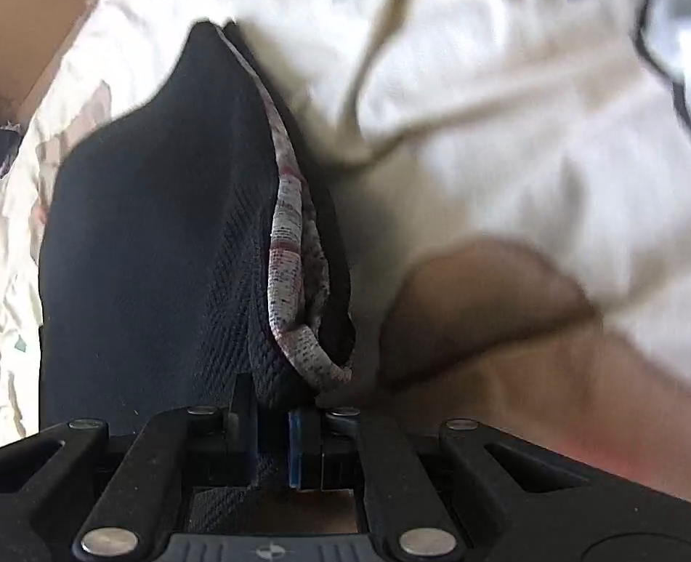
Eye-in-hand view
Okay, how far behind the spot at pixel [434, 123] does the spot at pixel [259, 55] sit? Round it. -> 3 inches
Okay, how far behind the spot at pixel [652, 342] does the spot at pixel [229, 14] sit? Round it. -> 6 inches
Depth of the spot at pixel [365, 24] from the viewer? Round it. -> 8 inches
What distance separates the spot at pixel [339, 53] from the camera? Round it. -> 9 inches
How far off is the spot at pixel [407, 6] from whoever took this picture? Round it. -> 8 inches
